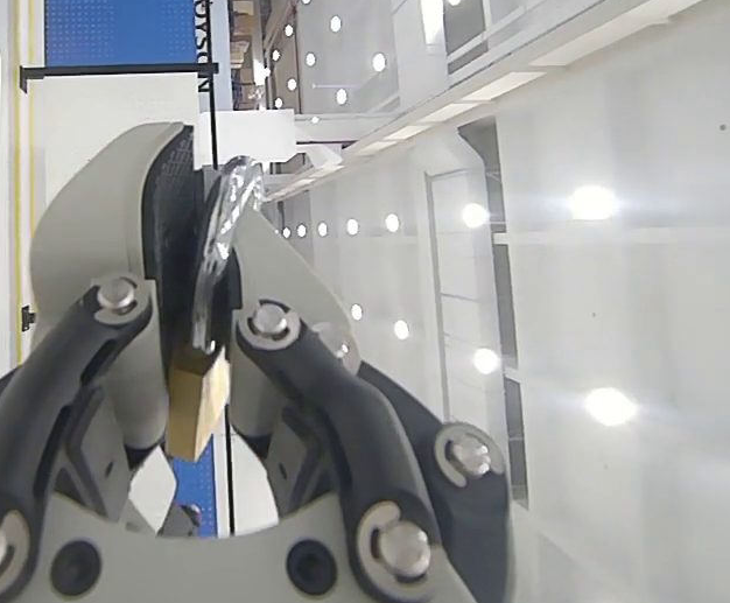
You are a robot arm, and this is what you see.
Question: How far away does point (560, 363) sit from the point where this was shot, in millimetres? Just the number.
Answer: 6377

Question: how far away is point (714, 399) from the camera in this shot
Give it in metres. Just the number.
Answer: 5.258

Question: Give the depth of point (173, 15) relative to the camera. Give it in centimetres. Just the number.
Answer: 292.2

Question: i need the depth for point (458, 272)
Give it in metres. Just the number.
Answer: 7.304

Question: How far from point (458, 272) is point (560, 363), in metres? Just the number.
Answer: 1.525

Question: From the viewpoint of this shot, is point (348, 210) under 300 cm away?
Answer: No

